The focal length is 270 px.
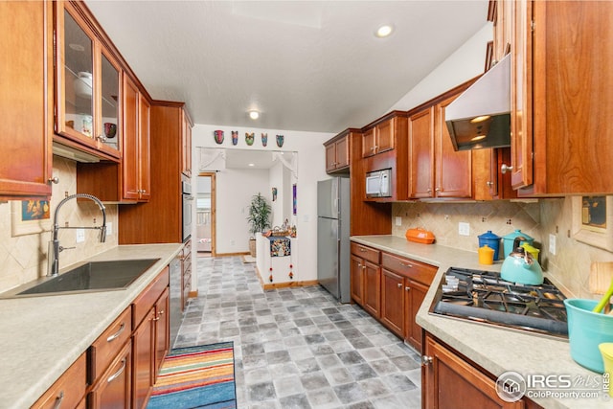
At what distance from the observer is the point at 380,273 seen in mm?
2891

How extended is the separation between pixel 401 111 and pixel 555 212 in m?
1.65

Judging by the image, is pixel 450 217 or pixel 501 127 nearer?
pixel 501 127

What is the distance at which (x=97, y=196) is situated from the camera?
2010mm

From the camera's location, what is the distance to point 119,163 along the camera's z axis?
199 cm

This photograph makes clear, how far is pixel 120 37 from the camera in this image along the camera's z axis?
2.04 metres

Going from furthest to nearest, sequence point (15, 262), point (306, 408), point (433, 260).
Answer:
1. point (433, 260)
2. point (306, 408)
3. point (15, 262)

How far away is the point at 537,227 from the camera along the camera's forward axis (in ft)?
6.44

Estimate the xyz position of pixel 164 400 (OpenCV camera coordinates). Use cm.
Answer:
(-98, 135, 183)

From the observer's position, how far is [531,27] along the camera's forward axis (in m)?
0.76

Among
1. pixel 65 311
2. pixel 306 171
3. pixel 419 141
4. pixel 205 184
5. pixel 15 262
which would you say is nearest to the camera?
pixel 65 311

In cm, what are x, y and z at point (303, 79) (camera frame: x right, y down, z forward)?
(-3, -129, 277)

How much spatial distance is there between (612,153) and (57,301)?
206 centimetres

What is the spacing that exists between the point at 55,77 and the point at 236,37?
4.33ft

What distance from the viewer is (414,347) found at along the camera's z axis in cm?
238

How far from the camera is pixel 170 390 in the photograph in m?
1.94

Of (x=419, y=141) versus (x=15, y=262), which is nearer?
(x=15, y=262)

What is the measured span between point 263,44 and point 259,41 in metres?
0.05

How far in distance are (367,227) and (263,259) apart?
6.17 feet

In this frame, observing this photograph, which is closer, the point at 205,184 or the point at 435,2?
the point at 435,2

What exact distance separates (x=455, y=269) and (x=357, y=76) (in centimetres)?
204

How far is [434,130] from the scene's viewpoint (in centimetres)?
247

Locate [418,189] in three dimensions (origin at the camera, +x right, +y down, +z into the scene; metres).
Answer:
(1.13, -0.16, 2.71)
